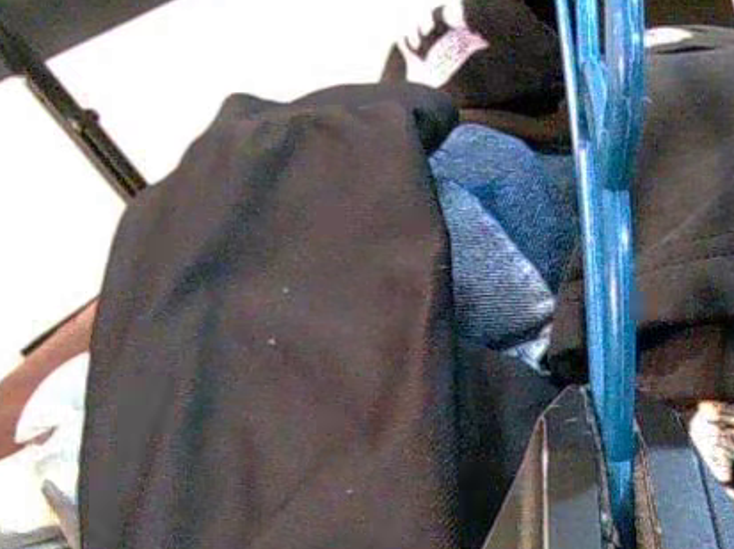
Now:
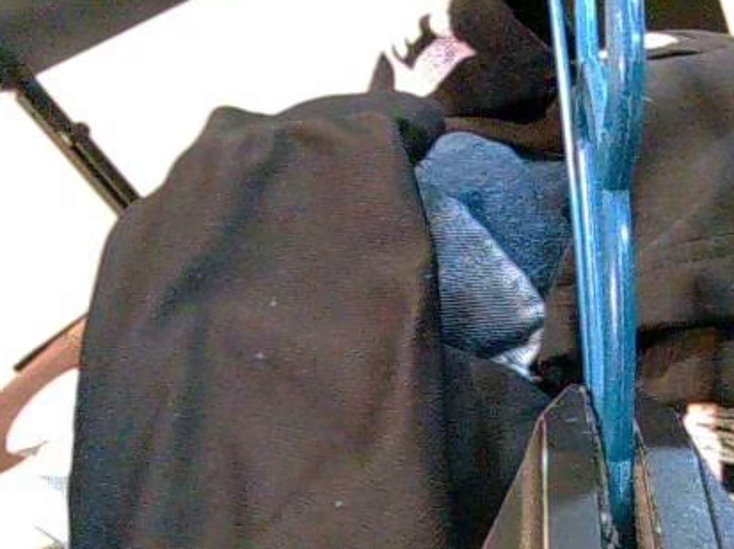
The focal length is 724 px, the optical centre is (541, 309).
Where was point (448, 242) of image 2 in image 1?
[460, 234]
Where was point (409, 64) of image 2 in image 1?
[422, 55]
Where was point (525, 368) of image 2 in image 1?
[535, 362]
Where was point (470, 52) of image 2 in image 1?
[483, 44]
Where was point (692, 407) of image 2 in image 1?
[703, 405]
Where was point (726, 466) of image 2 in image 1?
out of view
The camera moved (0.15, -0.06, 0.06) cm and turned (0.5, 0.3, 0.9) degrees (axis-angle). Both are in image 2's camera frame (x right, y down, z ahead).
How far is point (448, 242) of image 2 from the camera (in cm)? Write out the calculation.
In image 1: (460, 234)
Lens distortion: small
Without the rotation = (460, 234) rotated by (-0.5, -0.3, -0.9) degrees = (455, 242)
Disparity in x = 455 - 448 = 7 px, too small to triangulate
Depth ≈ 15.7 cm
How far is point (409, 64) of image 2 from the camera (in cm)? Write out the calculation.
In image 1: (422, 55)
Lens distortion: small
Without the rotation = (422, 55) rotated by (-0.5, -0.3, -0.9) degrees = (415, 64)
Disparity in x = 415 - 409 = 6 px, too small to triangulate
Depth ≈ 24.0 cm
